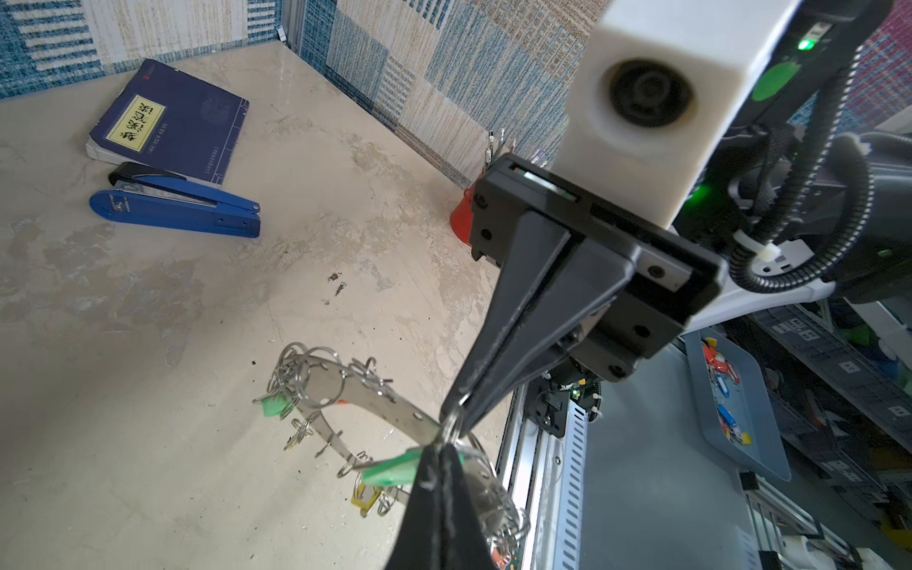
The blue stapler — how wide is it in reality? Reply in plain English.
Just about 60 mm.
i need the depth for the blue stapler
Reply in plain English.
358 mm from the camera.
